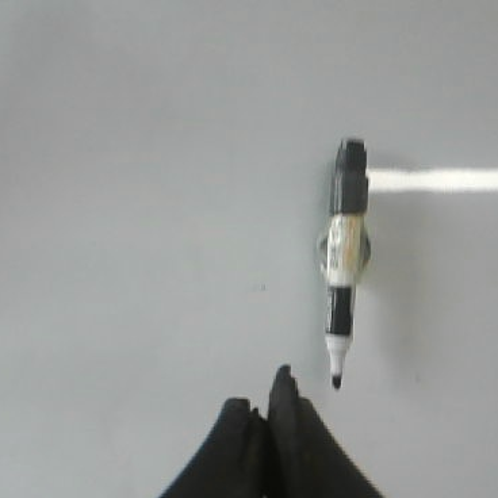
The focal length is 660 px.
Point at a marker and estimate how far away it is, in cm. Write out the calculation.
Position in the image: (348, 199)
Edges: (331, 373), (358, 139)
Apparent size = sqrt((358 - 331)^2 + (373 - 139)^2) = 236 px
Actual size: about 13.1 cm
Distance = focal length * actual size / apparent size = 660 * 13.1 / 236 = 36.6 cm
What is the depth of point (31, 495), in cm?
40.2
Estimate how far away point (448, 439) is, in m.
0.384
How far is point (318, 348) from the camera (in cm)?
38.3
